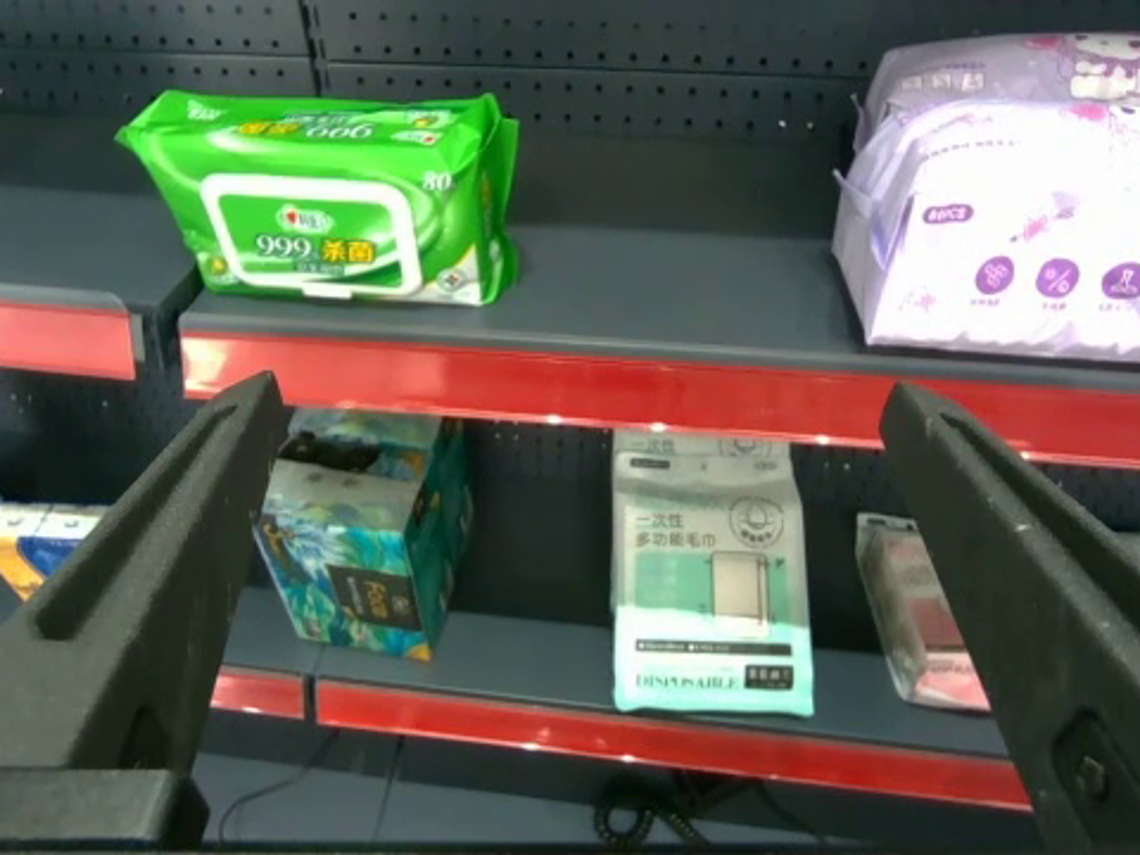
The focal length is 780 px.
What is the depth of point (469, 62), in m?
0.611
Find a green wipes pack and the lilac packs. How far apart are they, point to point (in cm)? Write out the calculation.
Green wipes pack: pixel (321, 195), depth ≈ 39.8 cm
Lilac packs: pixel (1065, 203), depth ≈ 36.3 cm
Difference in the image plane ≈ 35.8 cm
Depth difference = 39.8 - 36.3 = 3.5 cm
Straight-line distance = √(difference in the image plane² + depth difference²) = √(35.8² + 3.5²) = 36.0 cm
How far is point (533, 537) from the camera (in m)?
0.819
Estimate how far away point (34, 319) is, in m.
0.443
